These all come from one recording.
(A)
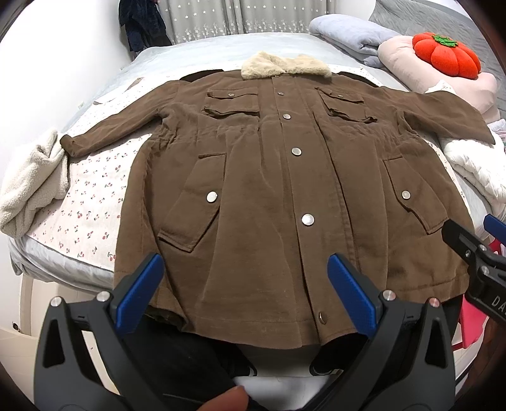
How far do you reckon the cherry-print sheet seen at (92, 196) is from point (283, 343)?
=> 40.7 cm
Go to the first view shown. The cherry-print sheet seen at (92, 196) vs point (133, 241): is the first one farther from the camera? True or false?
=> True
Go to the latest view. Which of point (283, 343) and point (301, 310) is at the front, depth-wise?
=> Point (283, 343)
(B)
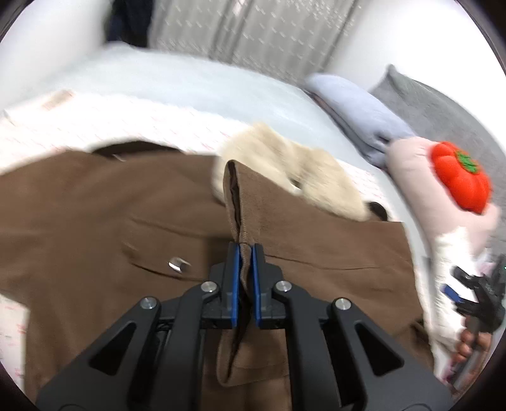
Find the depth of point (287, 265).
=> 19.4 cm
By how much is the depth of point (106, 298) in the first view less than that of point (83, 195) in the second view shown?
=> 9.7 cm
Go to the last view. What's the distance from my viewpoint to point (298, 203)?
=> 24.2 cm
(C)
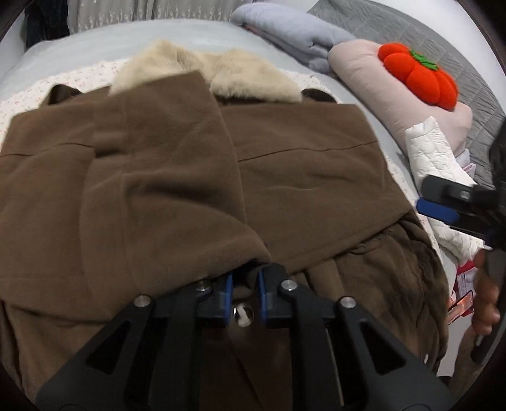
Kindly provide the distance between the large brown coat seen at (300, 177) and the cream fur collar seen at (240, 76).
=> 15.4 cm
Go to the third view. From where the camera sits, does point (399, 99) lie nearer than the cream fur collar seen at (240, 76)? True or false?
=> False
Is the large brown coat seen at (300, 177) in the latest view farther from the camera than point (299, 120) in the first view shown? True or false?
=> False
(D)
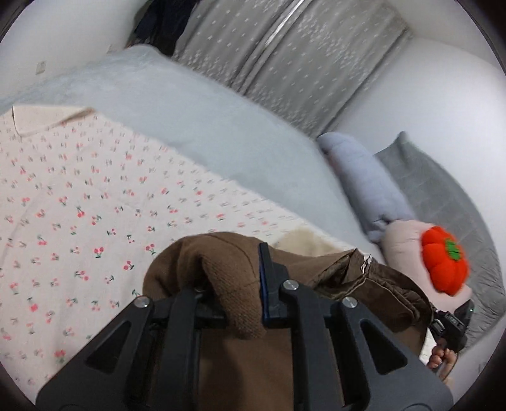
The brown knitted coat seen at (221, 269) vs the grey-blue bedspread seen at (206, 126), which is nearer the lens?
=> The brown knitted coat
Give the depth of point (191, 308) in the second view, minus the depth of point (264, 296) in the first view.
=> -10.2 cm
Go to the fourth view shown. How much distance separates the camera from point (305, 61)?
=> 161.1 cm
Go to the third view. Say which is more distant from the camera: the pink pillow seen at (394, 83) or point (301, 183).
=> The pink pillow seen at (394, 83)
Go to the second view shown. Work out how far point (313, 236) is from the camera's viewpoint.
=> 23.4 cm
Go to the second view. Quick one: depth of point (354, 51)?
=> 148.0 cm
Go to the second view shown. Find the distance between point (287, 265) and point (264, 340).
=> 8.2 cm
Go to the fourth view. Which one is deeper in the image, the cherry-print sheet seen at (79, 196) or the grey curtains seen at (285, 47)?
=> The grey curtains
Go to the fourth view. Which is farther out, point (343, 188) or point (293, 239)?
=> Point (343, 188)
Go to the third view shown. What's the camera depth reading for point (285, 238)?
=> 13.2 cm
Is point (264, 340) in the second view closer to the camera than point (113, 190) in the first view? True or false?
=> True
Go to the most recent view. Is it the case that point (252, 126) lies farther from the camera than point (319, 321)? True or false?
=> True
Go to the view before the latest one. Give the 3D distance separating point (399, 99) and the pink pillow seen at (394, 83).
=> 5.9 cm
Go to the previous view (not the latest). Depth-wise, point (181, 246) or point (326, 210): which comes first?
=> Point (181, 246)
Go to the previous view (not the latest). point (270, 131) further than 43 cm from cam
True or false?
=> False
